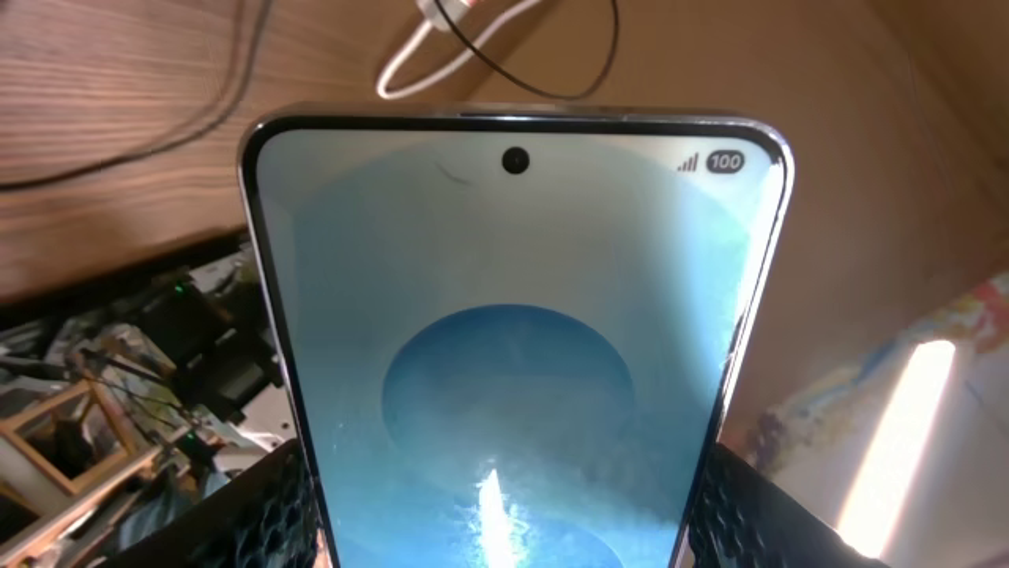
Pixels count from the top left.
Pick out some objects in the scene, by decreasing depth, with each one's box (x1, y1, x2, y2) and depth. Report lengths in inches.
1. white cable: [375, 0, 542, 99]; 19.6 in
2. black cable: [0, 0, 273, 192]; 13.5 in

